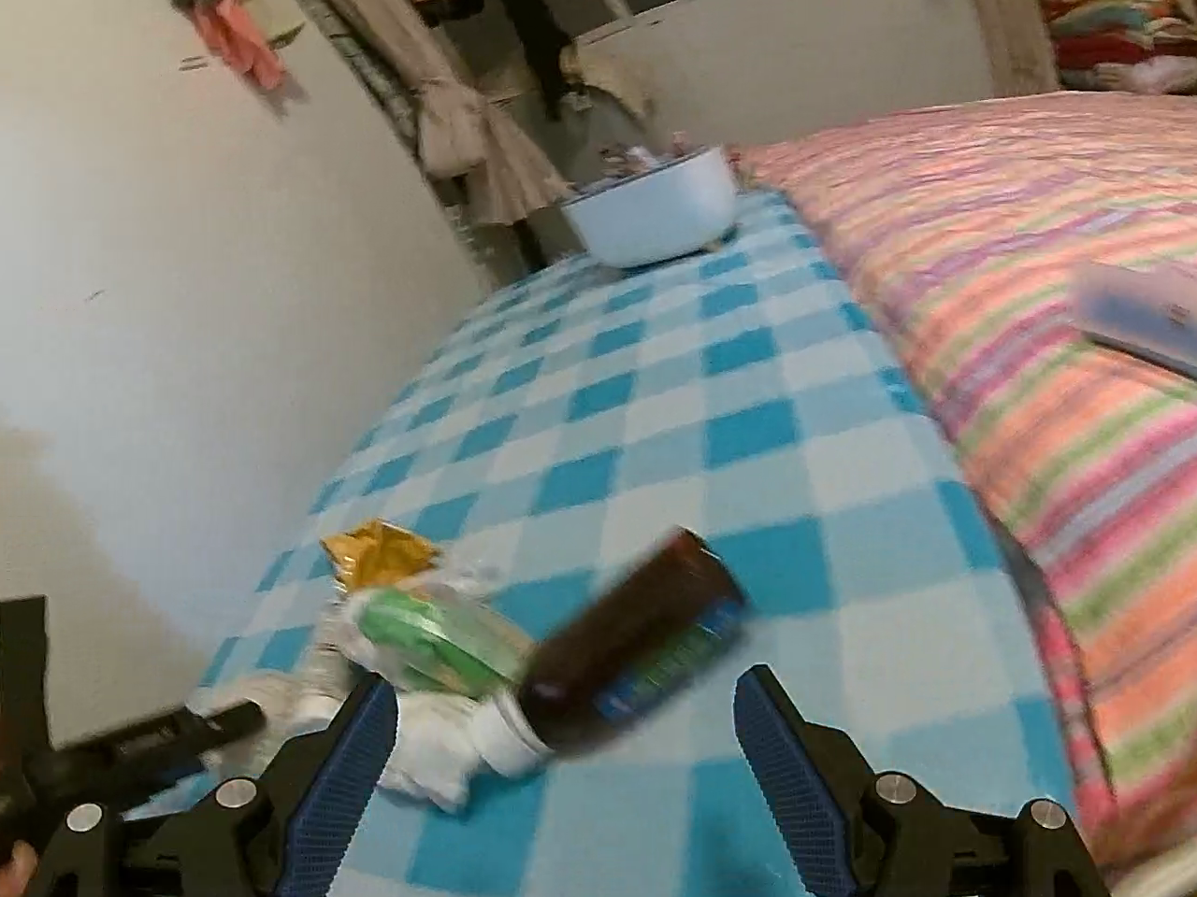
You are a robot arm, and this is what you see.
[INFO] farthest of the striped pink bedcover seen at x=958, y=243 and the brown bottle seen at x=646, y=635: The striped pink bedcover
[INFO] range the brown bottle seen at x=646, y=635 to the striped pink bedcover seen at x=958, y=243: 44.9 cm
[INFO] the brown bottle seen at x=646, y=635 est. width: 4.5 cm
